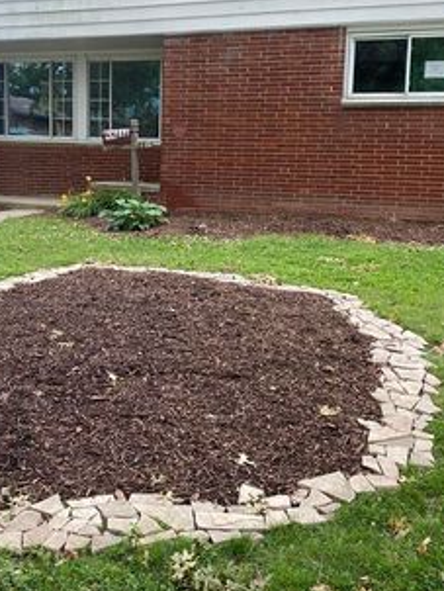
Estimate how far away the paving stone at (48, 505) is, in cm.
278.9
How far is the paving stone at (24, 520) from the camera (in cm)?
268.6
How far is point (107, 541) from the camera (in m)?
2.562
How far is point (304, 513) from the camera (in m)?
2.734
